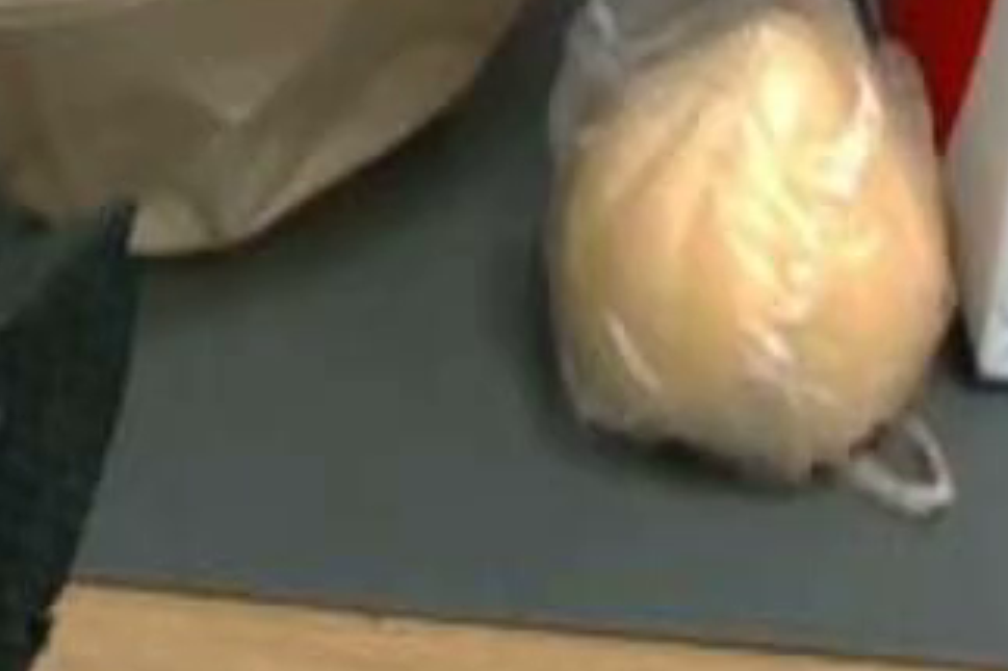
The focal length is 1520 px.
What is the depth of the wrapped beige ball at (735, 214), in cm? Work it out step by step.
Real size ≈ 7.4 cm
Opposite edges: (547, 212), (944, 218)
Size in the image = √((944 - 547)² + (218 - 212)²) = 397 px
Depth = focal length · real size / size in the image = 1520 · 7.4 / 397 = 28.3 cm
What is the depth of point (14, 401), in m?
0.102
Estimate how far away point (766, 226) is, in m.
0.268
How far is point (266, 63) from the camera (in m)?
0.298
